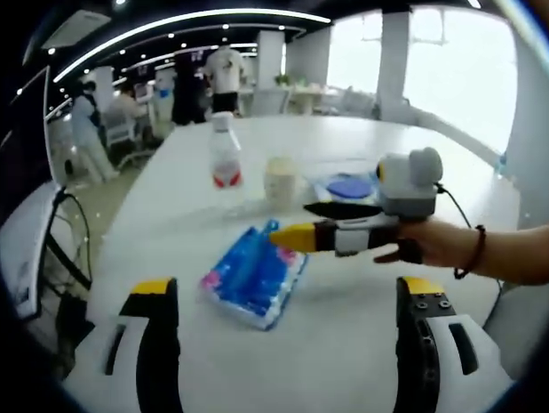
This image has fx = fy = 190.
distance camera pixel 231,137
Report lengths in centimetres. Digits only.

26.1

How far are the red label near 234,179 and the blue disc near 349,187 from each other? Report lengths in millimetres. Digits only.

251

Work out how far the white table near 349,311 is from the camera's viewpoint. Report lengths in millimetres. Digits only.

194

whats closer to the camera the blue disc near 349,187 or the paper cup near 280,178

paper cup

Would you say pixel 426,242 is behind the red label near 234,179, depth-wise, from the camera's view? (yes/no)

No

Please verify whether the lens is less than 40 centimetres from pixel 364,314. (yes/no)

Yes

